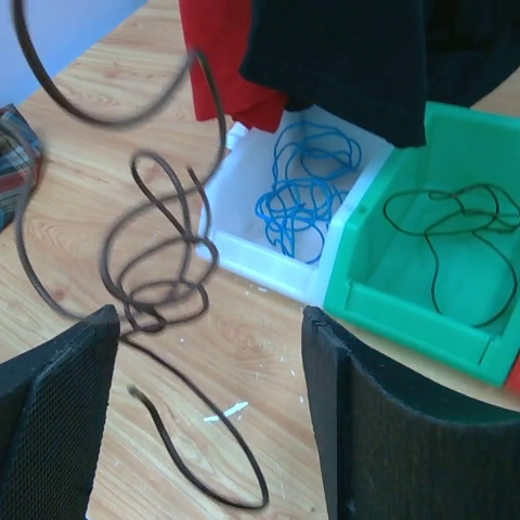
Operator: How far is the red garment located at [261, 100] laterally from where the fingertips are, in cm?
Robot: right by 2.9
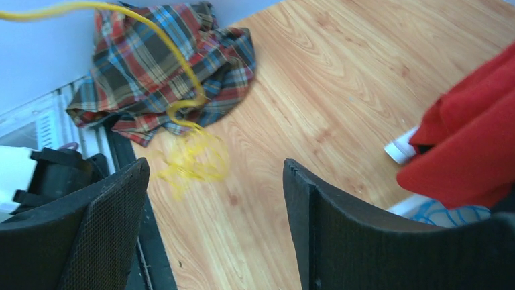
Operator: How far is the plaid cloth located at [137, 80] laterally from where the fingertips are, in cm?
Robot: left by 14.0
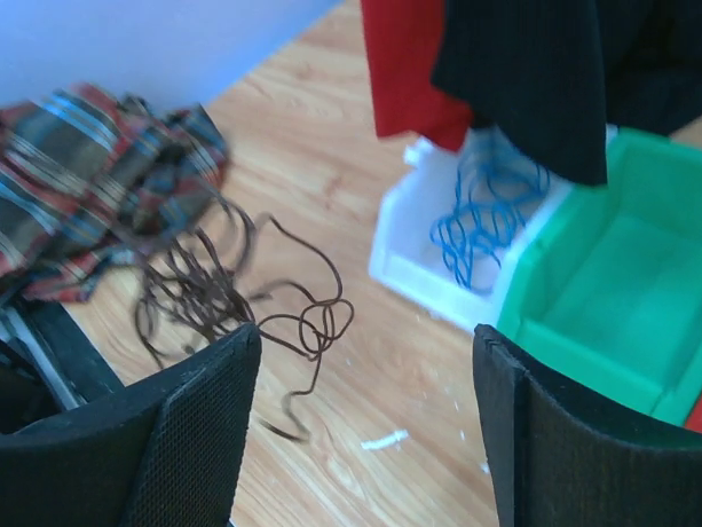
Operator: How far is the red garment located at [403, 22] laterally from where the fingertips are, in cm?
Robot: right by 1.5
